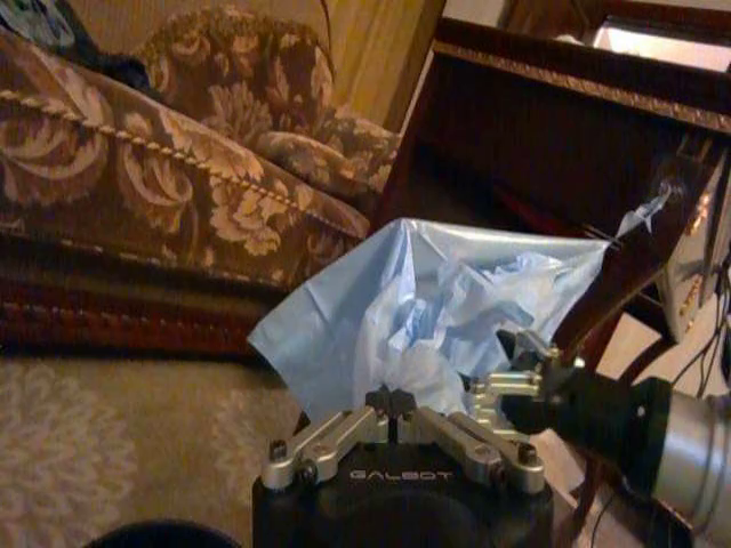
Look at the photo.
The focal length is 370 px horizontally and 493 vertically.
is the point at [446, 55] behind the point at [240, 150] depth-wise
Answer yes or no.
no

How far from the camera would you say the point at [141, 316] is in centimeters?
In this image, the depth of the point at [141, 316] is roughly 84.1 centimetres.

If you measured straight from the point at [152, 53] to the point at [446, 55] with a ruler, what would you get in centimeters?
The 3D distance between the point at [152, 53] and the point at [446, 55] comes to 101.0 centimetres.

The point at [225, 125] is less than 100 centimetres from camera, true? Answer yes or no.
no

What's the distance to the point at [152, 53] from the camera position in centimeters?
The distance from the camera to the point at [152, 53] is 118.2 centimetres.

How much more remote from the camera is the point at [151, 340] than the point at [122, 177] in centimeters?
The depth offset of the point at [151, 340] relative to the point at [122, 177] is 20.6 centimetres.

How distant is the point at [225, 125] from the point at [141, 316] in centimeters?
In the real scene, the point at [141, 316] and the point at [225, 125] are separated by 68.9 centimetres, point to point.

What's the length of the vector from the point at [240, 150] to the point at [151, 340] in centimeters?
The 3D distance between the point at [240, 150] and the point at [151, 340] comes to 39.7 centimetres.

